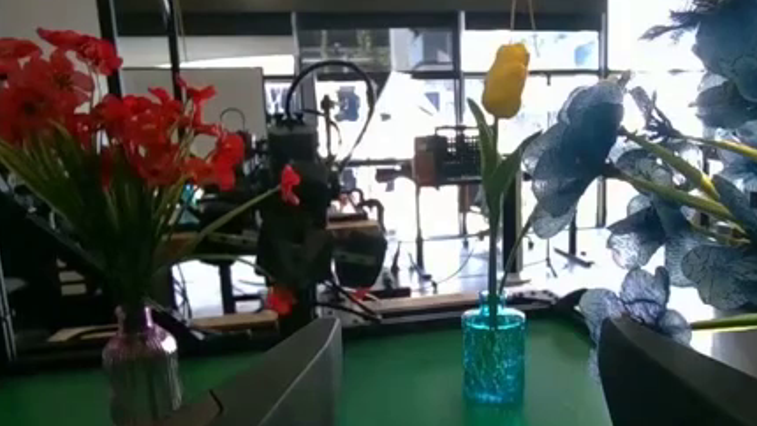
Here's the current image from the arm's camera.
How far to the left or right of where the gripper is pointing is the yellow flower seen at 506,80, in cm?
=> 4.8 to the right
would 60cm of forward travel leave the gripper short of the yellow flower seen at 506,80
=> no
